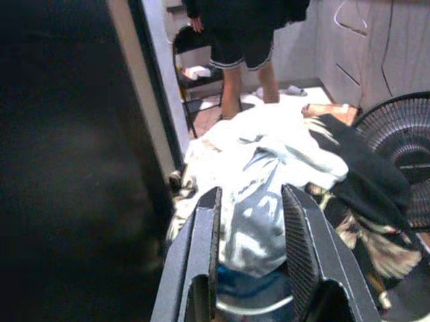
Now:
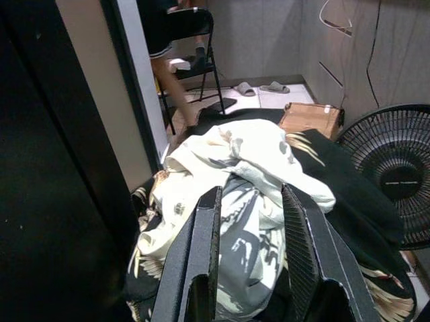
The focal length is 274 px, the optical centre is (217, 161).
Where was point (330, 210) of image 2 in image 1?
[343, 179]
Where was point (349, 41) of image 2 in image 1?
[364, 42]
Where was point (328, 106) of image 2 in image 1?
[345, 106]
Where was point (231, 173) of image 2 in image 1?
[257, 147]
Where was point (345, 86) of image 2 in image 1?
[362, 85]
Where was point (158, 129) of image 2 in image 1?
[182, 132]
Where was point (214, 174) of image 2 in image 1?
[242, 149]
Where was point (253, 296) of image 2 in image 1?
[279, 244]
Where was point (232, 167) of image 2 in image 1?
[258, 142]
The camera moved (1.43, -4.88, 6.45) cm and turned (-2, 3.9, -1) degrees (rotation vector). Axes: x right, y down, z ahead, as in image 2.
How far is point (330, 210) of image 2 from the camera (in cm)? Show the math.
In image 1: (343, 179)
Lens distortion: small
Without the rotation = (343, 179) rotated by (2, -3.9, 1) degrees = (321, 171)
Parallax in y = 171 - 210 = -39 px
Pixels from centre = 171 - 161 = 10 px
Depth = (focal length * move down - pixels from centre * move ahead) / parallax = (274 * (-4.88) - 10 * 6.45) / (-39) = (-1337.12 - 64.5) / (-39) = -1401.62 / (-39) = 35.9 cm
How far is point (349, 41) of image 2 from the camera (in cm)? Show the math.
In image 1: (364, 42)
Lens distortion: small
Without the rotation = (364, 42) rotated by (2, -3.9, 1) degrees = (345, 37)
Parallax in x = 345 - 349 = -4 px, too small to triangulate
Depth by eye: about 122.0 cm
